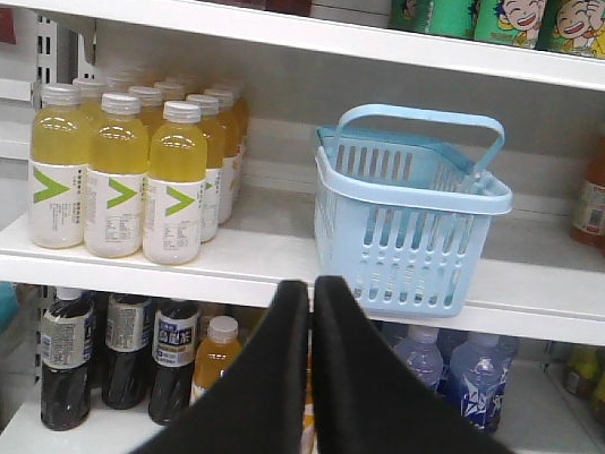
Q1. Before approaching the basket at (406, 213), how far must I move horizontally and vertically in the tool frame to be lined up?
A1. The gripper should go 0.102 m to the right and 0.167 m down.

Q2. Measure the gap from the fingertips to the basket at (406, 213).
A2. It's 0.447 m.

